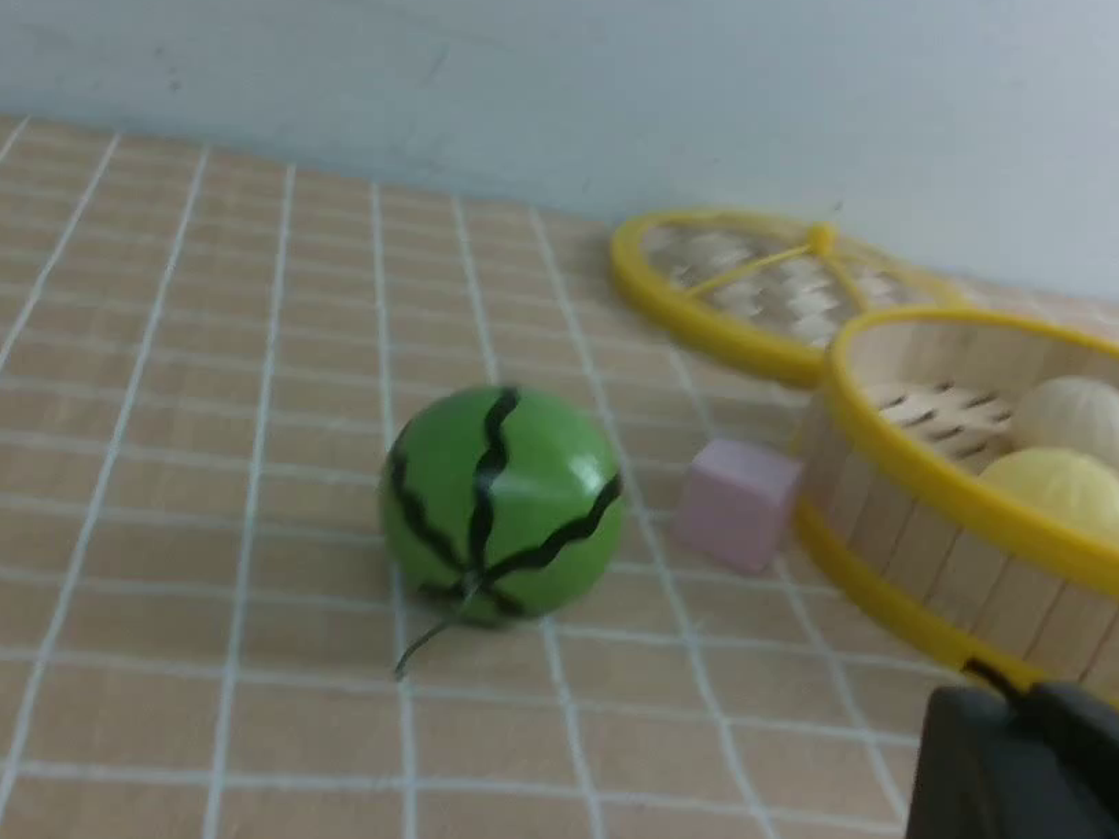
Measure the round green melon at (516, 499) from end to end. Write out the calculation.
Real size ≈ 7.2 cm
Edges: (381, 526), (621, 479)
Apparent size = √((621 − 381)² + (526 − 479)²) = 245 px
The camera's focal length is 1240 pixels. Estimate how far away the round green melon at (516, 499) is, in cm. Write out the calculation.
Depth = focal length × real size ÷ apparent size = 1240 × 7.2 ÷ 245 = 36.4 cm
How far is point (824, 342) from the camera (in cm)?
61.4
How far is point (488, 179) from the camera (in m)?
0.754
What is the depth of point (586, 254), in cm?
70.3
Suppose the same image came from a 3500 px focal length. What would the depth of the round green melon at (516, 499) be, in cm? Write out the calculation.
Depth = focal length × real size ÷ apparent size = 3500 × 7.2 ÷ 245 = 102.9 cm
